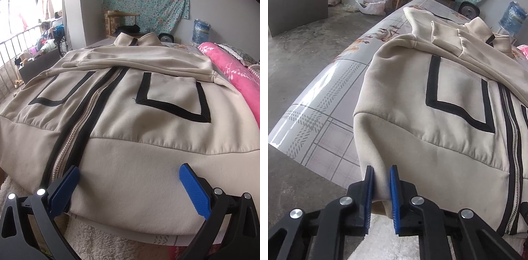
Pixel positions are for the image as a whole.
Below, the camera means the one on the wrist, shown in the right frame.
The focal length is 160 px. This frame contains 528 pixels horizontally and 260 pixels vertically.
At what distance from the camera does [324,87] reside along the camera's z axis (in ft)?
0.610

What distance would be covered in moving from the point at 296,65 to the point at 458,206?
1.056 meters

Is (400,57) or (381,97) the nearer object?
(381,97)

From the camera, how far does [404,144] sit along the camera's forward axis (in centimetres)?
16.1

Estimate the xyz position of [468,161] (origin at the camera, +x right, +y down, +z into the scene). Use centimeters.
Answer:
(8.4, 3.7, 17.5)

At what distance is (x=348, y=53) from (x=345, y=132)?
0.141 metres

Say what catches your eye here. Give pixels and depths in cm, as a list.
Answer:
- cream zip jacket (460, 127): 19.1 cm
- glossy patterned cover (317, 111): 16.7 cm

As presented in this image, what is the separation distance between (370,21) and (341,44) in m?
0.496

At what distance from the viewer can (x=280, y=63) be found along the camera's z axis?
0.778 m

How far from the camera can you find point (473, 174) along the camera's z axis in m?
0.171

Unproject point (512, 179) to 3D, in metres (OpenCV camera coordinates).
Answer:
(0.167, 0.070, 0.181)

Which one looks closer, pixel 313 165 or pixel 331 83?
pixel 313 165

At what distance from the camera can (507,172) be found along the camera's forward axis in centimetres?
18.3

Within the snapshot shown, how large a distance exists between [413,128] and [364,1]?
5.454 feet

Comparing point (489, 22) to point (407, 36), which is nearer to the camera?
point (407, 36)

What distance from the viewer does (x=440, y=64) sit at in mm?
255

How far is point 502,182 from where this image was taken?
0.573 ft

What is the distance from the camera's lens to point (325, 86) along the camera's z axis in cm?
18.7
